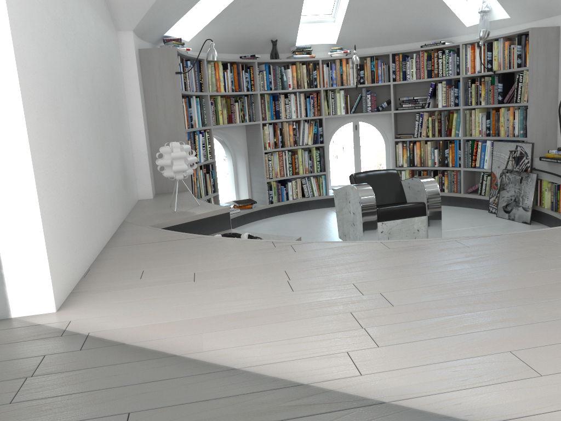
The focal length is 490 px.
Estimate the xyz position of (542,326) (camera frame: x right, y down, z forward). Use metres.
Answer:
(0.80, 0.40, 1.47)

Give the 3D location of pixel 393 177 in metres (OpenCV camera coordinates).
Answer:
(1.17, -0.19, 5.04)

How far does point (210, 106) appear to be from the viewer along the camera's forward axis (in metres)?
5.65

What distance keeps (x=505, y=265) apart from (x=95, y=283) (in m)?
1.78

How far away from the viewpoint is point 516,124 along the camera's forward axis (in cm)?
549

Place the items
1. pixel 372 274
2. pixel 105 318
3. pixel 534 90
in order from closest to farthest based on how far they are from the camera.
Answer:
pixel 105 318, pixel 372 274, pixel 534 90

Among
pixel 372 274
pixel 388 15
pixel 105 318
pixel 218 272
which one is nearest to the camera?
pixel 105 318

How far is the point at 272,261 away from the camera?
7.59ft

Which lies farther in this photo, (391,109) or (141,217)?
(391,109)

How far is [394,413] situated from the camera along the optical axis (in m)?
1.12

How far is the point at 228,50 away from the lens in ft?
20.4

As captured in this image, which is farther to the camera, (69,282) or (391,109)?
(391,109)

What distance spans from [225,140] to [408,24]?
2825mm

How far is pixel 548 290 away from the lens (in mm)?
1736

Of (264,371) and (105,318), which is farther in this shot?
(105,318)

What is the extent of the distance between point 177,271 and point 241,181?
14.6 ft

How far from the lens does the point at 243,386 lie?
1.28 m

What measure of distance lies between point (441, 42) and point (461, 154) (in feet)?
4.70

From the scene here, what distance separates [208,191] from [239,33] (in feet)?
6.57

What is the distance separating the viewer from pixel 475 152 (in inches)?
237

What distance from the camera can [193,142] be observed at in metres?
5.21

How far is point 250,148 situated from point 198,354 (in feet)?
17.1

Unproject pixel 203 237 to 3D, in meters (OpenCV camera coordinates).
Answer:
(-0.46, 0.25, 2.87)
